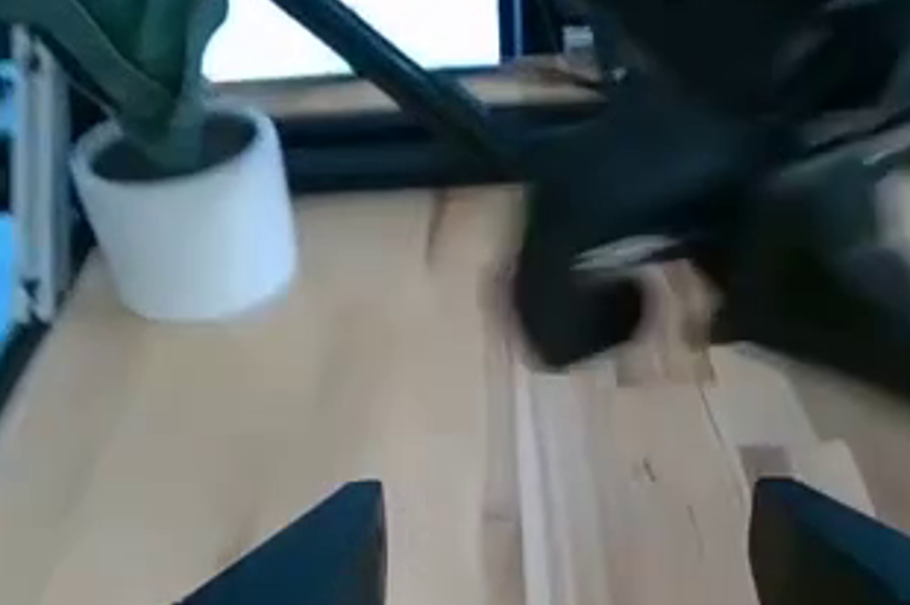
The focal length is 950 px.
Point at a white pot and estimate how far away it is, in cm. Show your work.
Pixel: (192, 230)
Edge pixels: (95, 232), (289, 198)
Apparent size = sqrt((289 - 95)^2 + (232 - 198)^2) = 197 px
True size: about 9.3 cm
Distance from the camera = focal length * true size / apparent size = 950 * 9.3 / 197 = 44.8 cm
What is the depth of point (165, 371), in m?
0.441
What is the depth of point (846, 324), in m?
0.186
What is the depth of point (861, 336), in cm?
18.5
